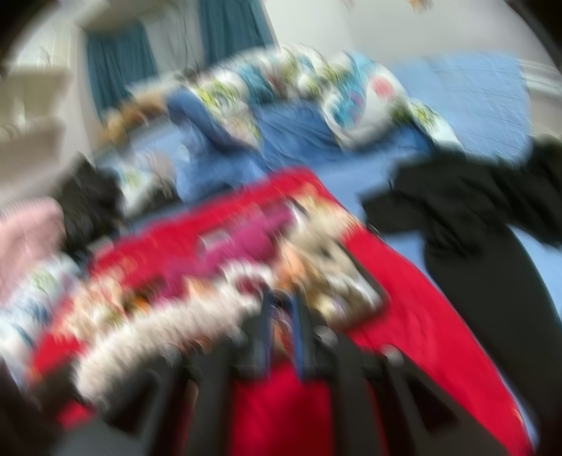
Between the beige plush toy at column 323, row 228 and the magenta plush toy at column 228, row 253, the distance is 13.0 centimeters.
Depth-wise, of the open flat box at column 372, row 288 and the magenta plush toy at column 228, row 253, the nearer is the open flat box.
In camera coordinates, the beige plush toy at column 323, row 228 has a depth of 26.1 centimeters.
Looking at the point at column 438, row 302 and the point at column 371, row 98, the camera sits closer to the point at column 438, row 302.
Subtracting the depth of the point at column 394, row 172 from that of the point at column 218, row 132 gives 30.9 centimeters.
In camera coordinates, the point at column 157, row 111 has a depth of 100.8 centimeters.
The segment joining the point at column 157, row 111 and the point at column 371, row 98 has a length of 118.6 centimeters.
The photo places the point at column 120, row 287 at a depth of 43.3 centimeters.
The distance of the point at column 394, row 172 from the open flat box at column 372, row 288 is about 33.1 centimeters.
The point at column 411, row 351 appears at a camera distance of 14.8 centimeters.
